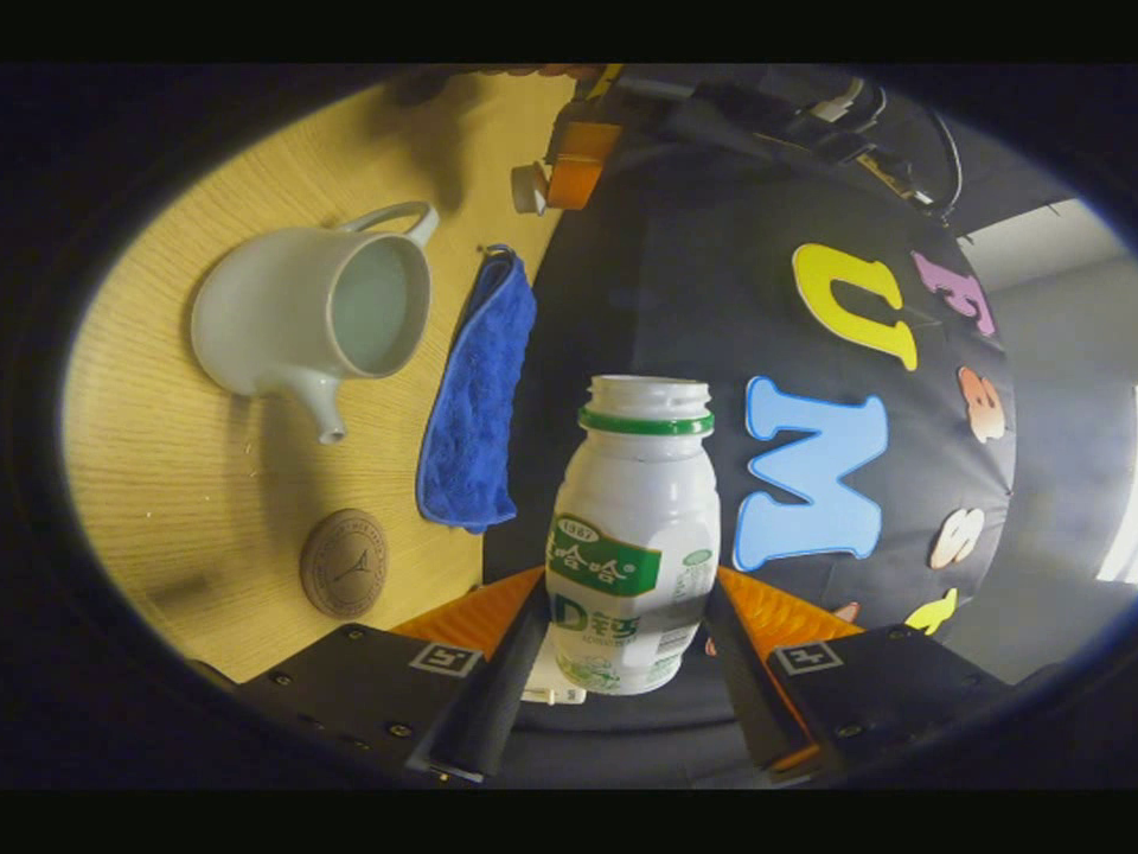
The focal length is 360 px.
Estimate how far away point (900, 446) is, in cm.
48.8
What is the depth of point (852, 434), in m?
0.50
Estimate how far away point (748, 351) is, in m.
0.50
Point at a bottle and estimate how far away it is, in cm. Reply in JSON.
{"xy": [634, 531], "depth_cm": 9.9}
